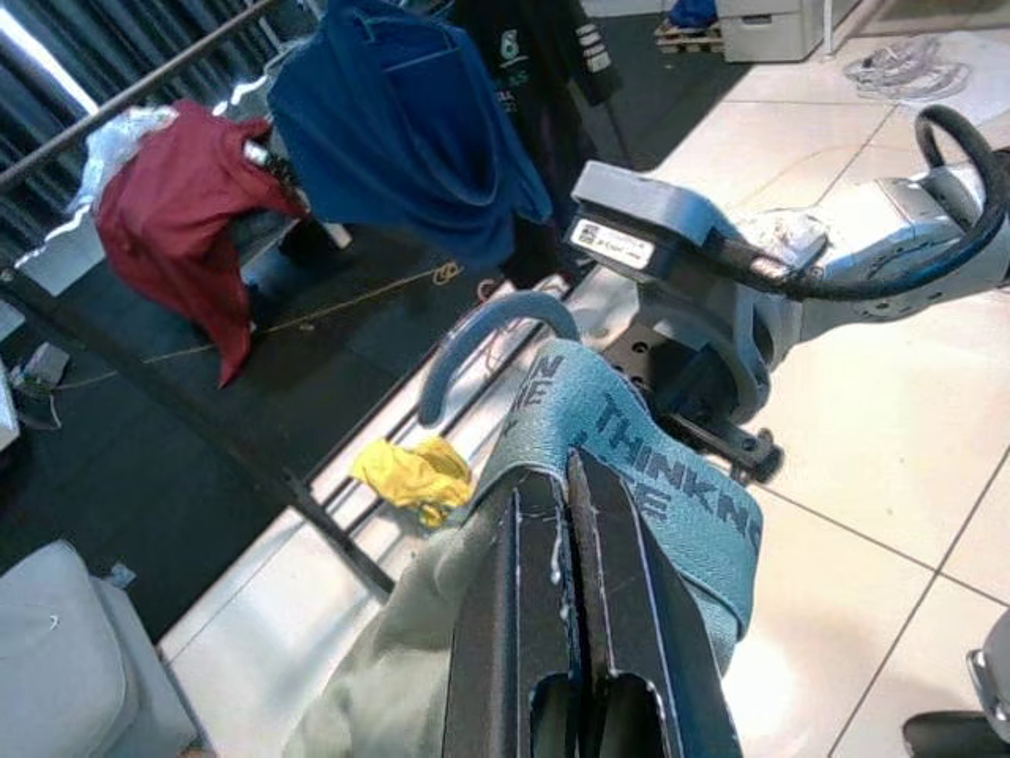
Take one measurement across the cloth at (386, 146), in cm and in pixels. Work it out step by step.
Physical size ≈ 35.4 cm
Opposite edges: (305, 187), (493, 93)
Apparent size = √((493 - 305)² + (187 - 93)²) = 210 px
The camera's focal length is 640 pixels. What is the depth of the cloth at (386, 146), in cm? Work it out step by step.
Distance from the camera = focal length · physical size / apparent size = 640 · 35.4 / 210 = 107.9 cm
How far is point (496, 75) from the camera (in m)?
1.010
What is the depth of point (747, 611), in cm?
13.5
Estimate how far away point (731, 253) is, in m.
0.216
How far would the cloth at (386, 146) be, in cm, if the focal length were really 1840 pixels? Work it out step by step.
Distance from the camera = focal length · physical size / apparent size = 1840 · 35.4 / 210 = 310.2 cm
